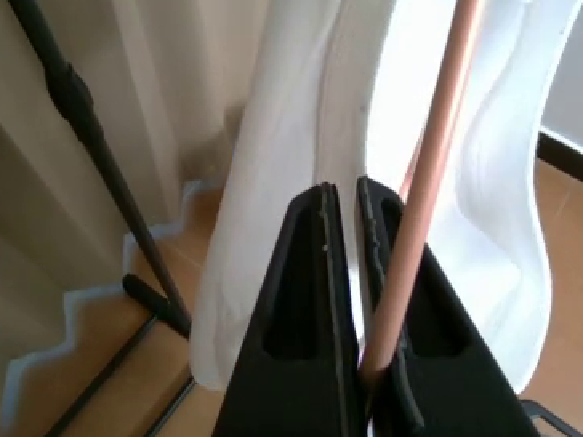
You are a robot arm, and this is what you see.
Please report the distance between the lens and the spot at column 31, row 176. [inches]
Approx. 31.8 in

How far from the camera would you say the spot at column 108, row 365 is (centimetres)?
Approx. 115.1 cm

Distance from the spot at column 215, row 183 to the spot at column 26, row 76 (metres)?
Approx. 0.703 m

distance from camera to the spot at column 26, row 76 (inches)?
Approx. 27.2 in

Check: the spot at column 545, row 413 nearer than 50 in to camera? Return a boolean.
True

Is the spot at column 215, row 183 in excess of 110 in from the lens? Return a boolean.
False

